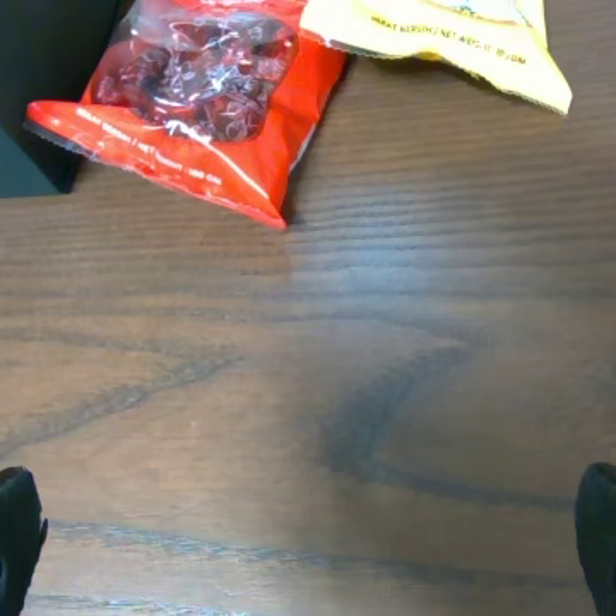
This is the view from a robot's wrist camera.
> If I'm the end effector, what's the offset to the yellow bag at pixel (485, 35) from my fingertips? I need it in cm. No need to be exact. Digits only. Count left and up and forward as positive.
-7, +8, +16
